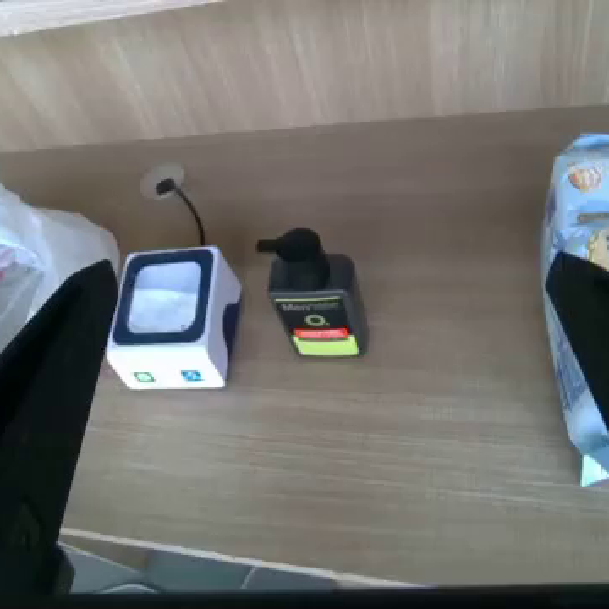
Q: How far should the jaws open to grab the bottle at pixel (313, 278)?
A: about 2.5 in
